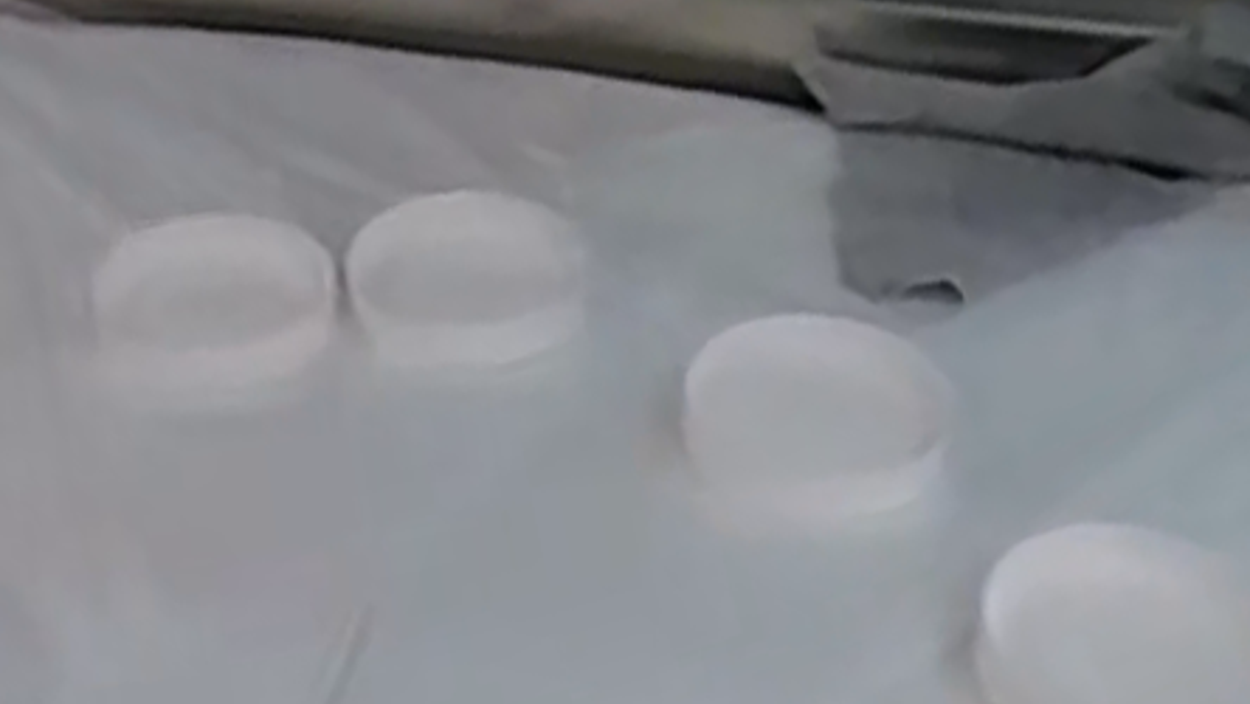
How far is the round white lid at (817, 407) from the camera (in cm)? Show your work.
Endpoints: (681, 419), (954, 419)
Physical size ≈ 8.2 cm
Apparent size = 954 - 681 = 273 px
Focal length ≈ 1860 px
Distance = focal length * physical size / apparent size = 1860 * 8.2 / 273 = 55.9 cm
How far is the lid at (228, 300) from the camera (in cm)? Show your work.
Endpoints: (92, 313), (335, 313)
Physical size ≈ 7.8 cm
Apparent size = 335 - 92 = 243 px
Distance = focal length * physical size / apparent size = 1860 * 7.8 / 243 = 59.7 cm
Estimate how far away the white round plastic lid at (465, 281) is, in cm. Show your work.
Endpoints: (345, 280), (587, 280)
Physical size ≈ 8.0 cm
Apparent size = 587 - 345 = 242 px
Distance = focal length * physical size / apparent size = 1860 * 8.0 / 242 = 61.5 cm
